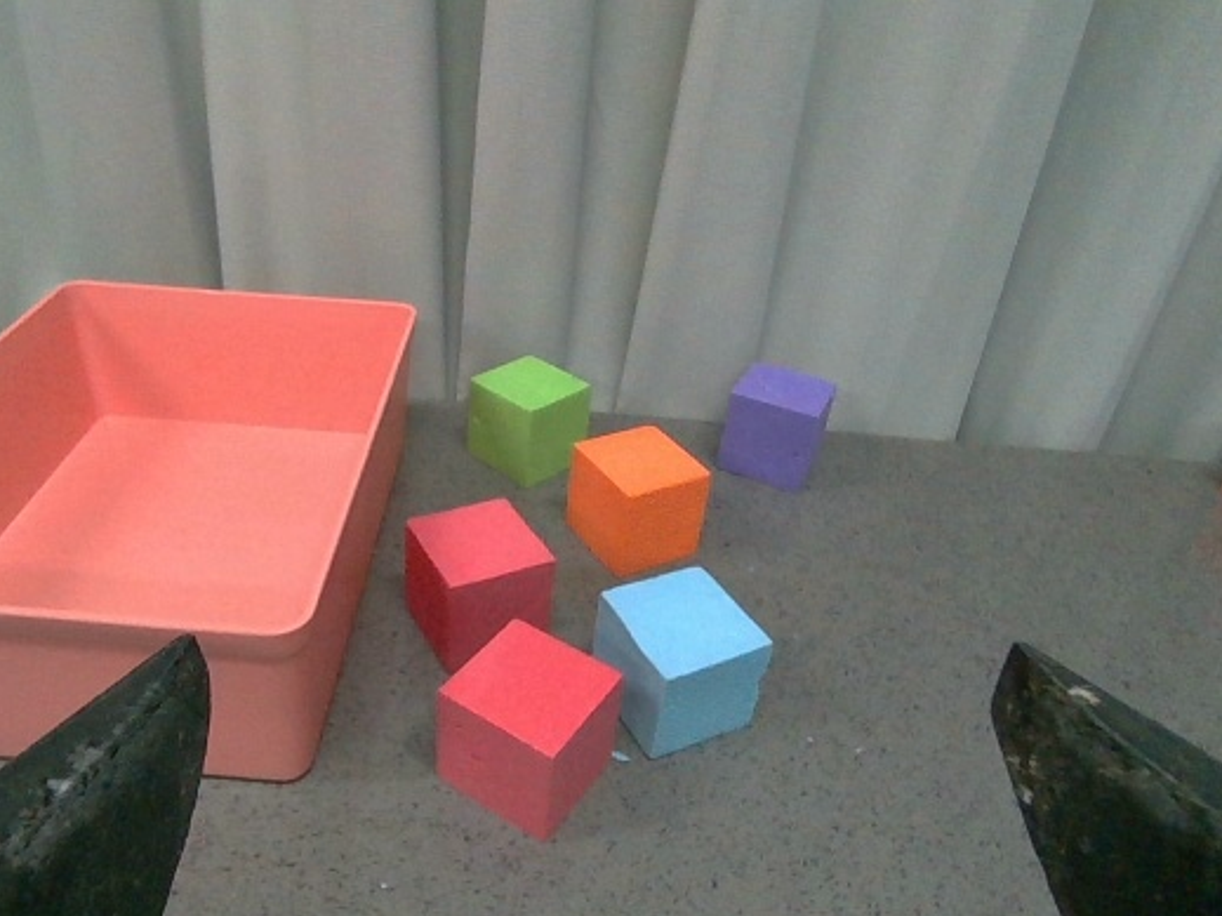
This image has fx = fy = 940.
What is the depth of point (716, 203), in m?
0.634
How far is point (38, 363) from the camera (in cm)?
59.4
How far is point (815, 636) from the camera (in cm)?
53.1
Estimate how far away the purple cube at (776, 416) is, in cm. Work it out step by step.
Real size ≈ 8.0 cm
Endpoints: (759, 479), (789, 370)
Size in the image = √((789 - 759)² + (479 - 370)²) = 113 px
Distance from the camera = focal length · real size / size in the image = 940 · 8.0 / 113 = 66.5 cm
